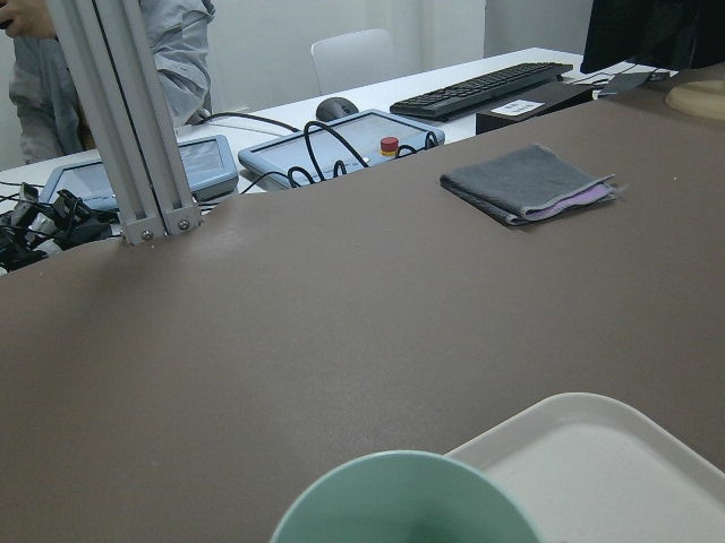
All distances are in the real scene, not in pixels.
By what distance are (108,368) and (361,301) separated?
218 millimetres

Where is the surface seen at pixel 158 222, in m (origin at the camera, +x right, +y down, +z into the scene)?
(-0.224, -0.057, 0.576)

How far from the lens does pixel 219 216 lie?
62.3 centimetres

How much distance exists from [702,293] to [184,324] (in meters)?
0.464

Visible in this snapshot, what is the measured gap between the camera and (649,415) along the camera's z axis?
0.360m

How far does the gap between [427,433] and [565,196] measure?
37.7 centimetres

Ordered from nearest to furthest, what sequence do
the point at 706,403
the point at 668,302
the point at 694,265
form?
1. the point at 706,403
2. the point at 668,302
3. the point at 694,265

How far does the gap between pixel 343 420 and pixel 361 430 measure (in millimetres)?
16

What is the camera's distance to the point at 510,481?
0.320m

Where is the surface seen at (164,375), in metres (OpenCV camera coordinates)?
(-0.155, 0.079, 0.412)

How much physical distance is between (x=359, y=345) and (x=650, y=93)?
0.882 metres

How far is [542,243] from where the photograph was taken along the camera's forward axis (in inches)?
21.48

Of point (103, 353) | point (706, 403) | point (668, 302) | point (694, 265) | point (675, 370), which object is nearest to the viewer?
point (706, 403)

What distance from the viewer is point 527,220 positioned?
58.2 centimetres

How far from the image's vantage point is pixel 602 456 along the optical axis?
334 mm

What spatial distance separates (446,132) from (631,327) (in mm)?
665

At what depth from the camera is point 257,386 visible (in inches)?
15.65

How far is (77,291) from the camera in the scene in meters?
0.508

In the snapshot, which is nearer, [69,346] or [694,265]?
[69,346]

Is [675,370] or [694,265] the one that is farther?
[694,265]

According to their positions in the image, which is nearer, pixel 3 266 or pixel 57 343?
pixel 57 343

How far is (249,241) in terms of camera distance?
0.577 m

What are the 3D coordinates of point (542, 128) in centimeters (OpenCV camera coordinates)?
(28.4, -23.3, 83.6)
